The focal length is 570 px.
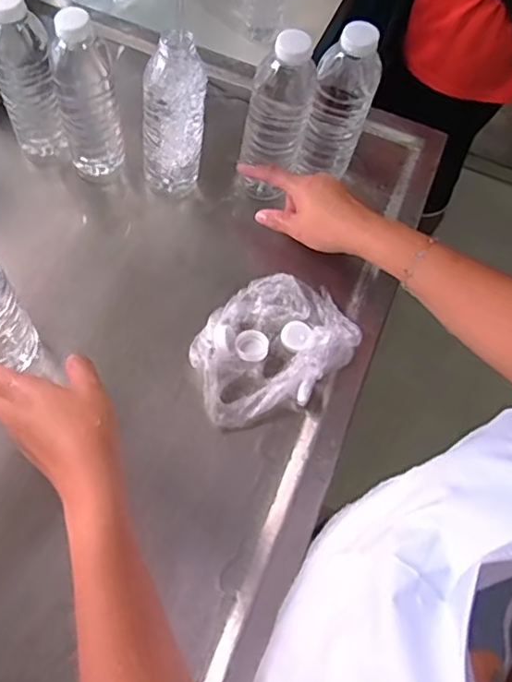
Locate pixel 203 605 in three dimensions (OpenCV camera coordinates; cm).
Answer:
(-4.6, 20.9, 50.4)

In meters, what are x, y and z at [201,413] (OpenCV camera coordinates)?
(-0.054, 0.066, 0.557)

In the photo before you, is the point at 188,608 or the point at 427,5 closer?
the point at 188,608

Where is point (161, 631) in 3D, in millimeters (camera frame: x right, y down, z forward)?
(-60, 171, 375)

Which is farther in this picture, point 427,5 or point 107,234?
point 427,5

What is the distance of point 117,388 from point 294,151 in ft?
0.996

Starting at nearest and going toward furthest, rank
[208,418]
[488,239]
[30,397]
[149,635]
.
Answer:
[149,635]
[30,397]
[208,418]
[488,239]

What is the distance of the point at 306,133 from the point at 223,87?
0.190 meters

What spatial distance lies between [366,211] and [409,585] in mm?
337

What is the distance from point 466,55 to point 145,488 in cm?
78.3

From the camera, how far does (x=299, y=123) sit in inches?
22.13

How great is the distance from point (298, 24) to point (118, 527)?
0.758 meters

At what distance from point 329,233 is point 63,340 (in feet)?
0.925

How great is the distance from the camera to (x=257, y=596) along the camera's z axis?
514 millimetres

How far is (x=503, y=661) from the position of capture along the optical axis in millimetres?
266

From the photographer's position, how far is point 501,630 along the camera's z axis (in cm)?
27.2

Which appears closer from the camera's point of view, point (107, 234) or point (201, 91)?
point (201, 91)

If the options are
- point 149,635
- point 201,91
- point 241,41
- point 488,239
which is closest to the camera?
point 149,635

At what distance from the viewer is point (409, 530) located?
0.325 metres

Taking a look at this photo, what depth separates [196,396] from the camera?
565 mm

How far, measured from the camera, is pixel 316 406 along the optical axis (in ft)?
1.903

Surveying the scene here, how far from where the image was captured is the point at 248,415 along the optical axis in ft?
1.829

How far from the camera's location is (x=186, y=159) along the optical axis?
0.574 metres
